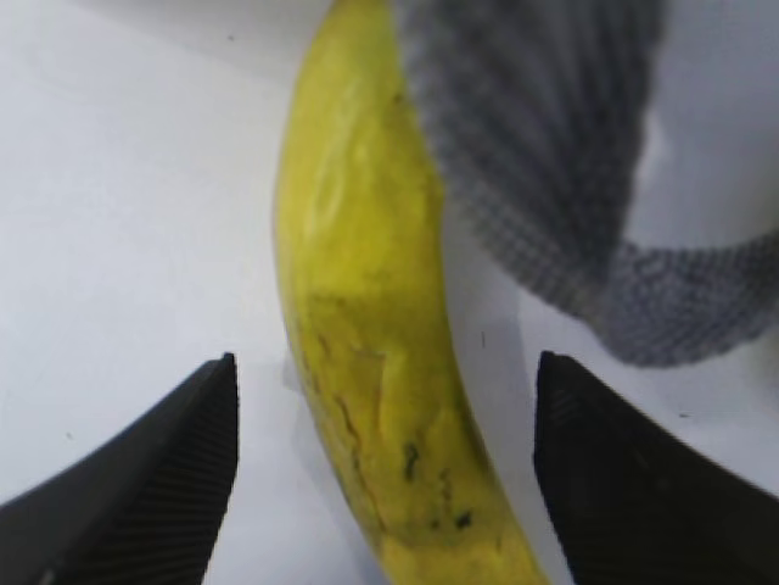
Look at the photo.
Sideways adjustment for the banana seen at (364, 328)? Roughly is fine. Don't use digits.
four millimetres to the left
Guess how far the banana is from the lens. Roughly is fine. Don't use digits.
one hundred fifteen millimetres
